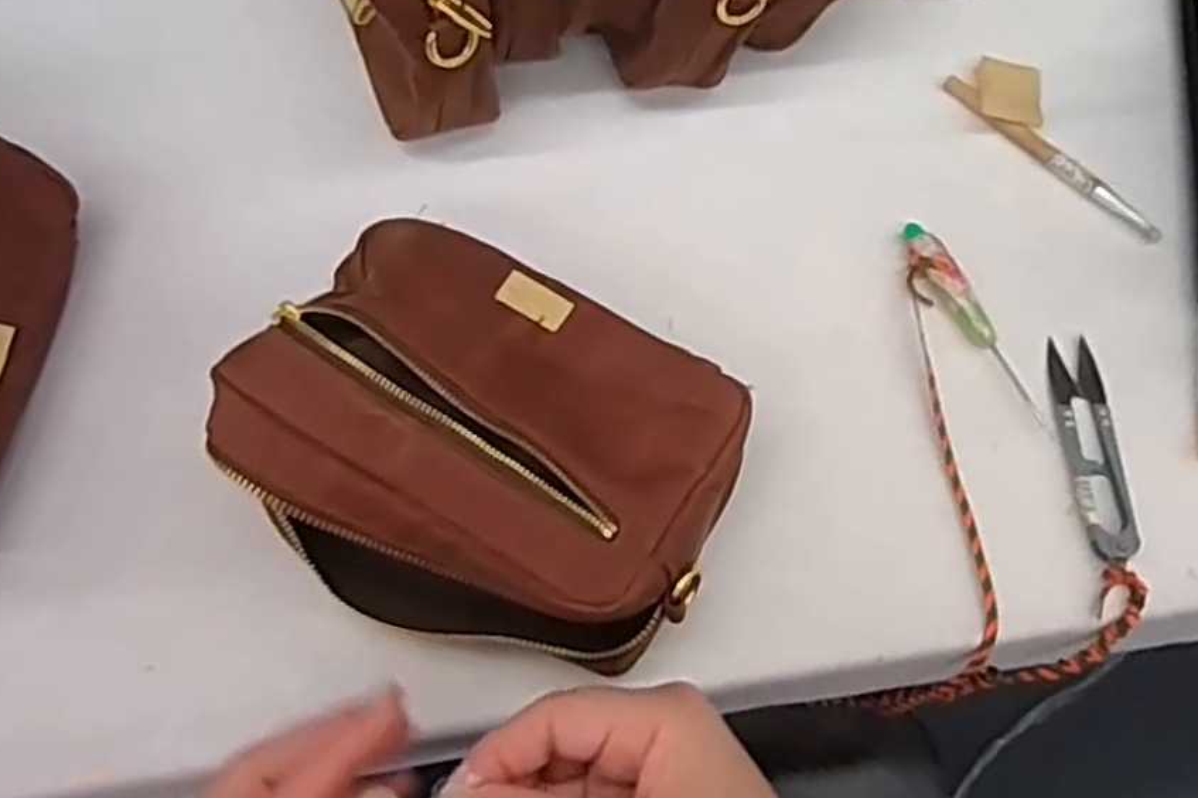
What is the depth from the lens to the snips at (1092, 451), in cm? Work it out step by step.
Opposite edges: (1052, 339), (1112, 566)
Actual span across the view ≈ 9.9 cm
Span in the image = √((1112 - 1052)² + (566 - 339)²) = 235 px
Focal length ≈ 980 px
Distance = focal length × actual span / span in the image = 980 × 9.9 / 235 = 41.3 cm
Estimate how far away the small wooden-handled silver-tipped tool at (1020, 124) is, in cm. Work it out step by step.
Opposite edges: (950, 75), (1161, 237)
Actual span across the view ≈ 13.2 cm
Span in the image = √((1161 - 950)² + (237 - 75)²) = 266 px
Distance = focal length × actual span / span in the image = 980 × 13.2 / 266 = 48.6 cm
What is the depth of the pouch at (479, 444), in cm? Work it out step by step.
Opposite edges: (233, 348), (696, 594)
Actual span across the view ≈ 20.2 cm
Span in the image = √((696 - 233)² + (594 - 348)²) = 524 px
Distance = focal length × actual span / span in the image = 980 × 20.2 / 524 = 37.8 cm
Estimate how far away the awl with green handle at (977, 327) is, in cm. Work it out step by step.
Opposite edges: (900, 230), (1045, 428)
Actual span across the view ≈ 11.0 cm
Span in the image = √((1045 - 900)² + (428 - 230)²) = 245 px
Distance = focal length × actual span / span in the image = 980 × 11.0 / 245 = 44.0 cm
